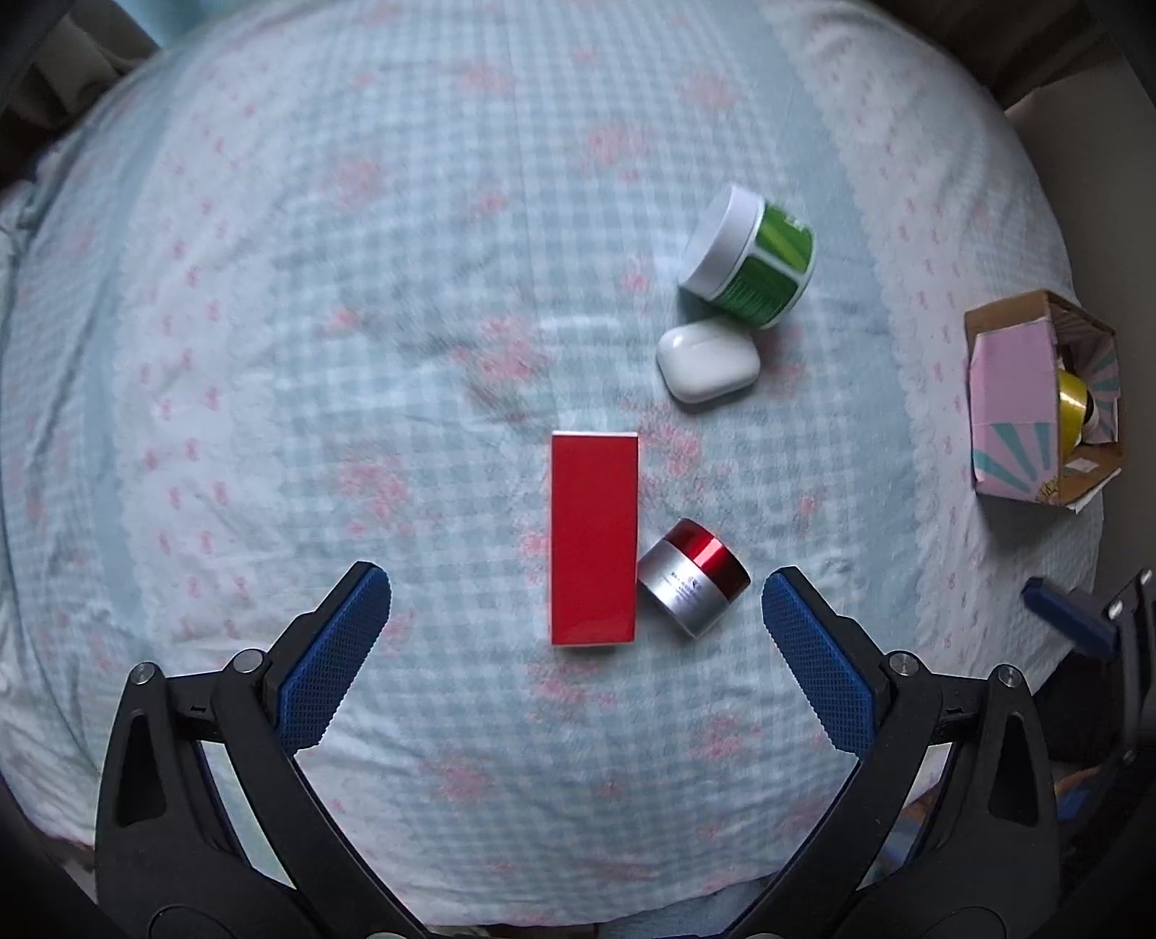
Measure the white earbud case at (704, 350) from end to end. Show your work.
Real size: about 4.4 cm
Edges: (695, 322), (720, 397)
Size in the image = sqrt((720 - 695)^2 + (397 - 322)^2) = 79 px
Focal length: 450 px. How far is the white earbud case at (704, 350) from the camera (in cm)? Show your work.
Depth = focal length * real size / size in the image = 450 * 4.4 / 79 = 25.1 cm
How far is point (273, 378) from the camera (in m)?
0.22
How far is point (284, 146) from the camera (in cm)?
21.5
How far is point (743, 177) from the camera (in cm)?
25.5
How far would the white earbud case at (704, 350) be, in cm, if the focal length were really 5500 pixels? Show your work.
Depth = focal length * real size / size in the image = 5500 * 4.4 / 79 = 306.3 cm
